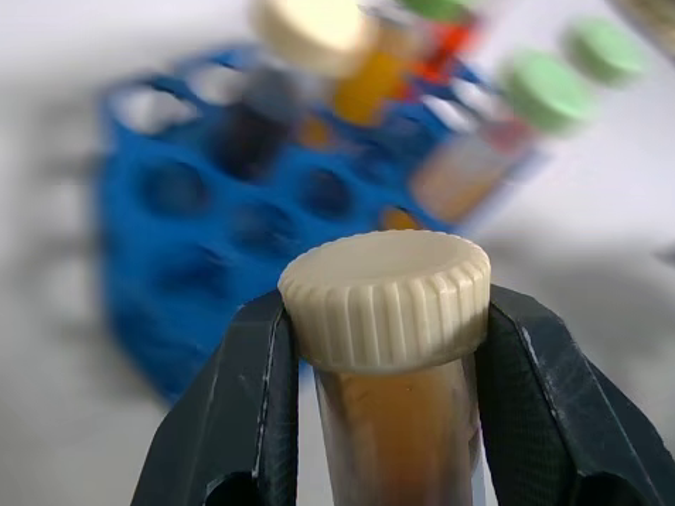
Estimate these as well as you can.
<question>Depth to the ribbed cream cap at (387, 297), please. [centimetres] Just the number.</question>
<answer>8.1</answer>
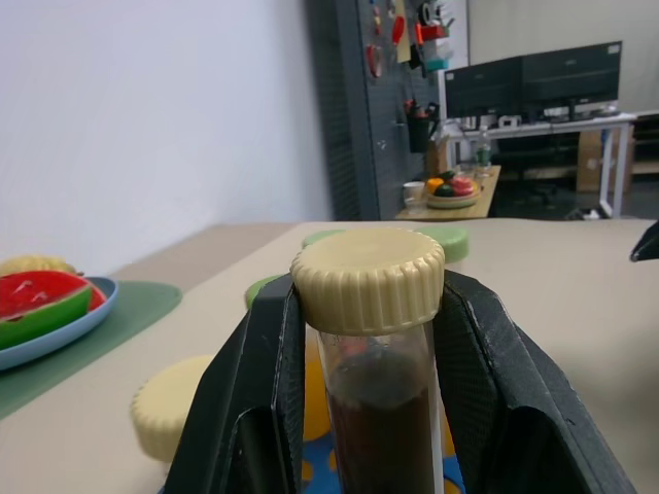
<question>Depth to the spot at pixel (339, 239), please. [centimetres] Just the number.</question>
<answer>9.7</answer>
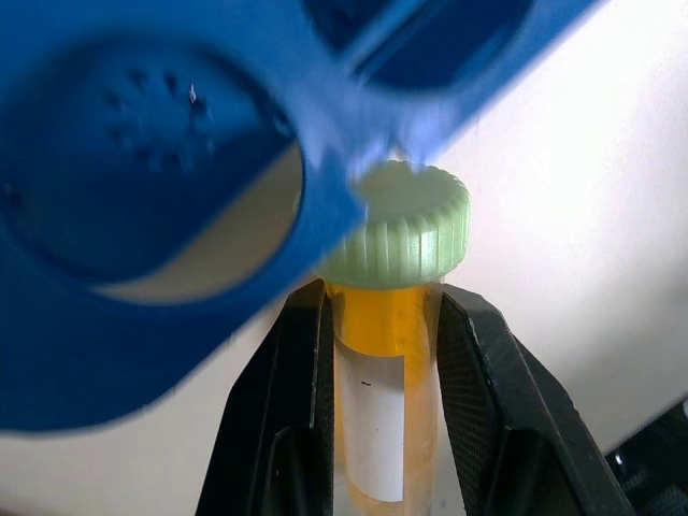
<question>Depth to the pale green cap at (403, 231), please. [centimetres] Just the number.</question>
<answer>7.1</answer>
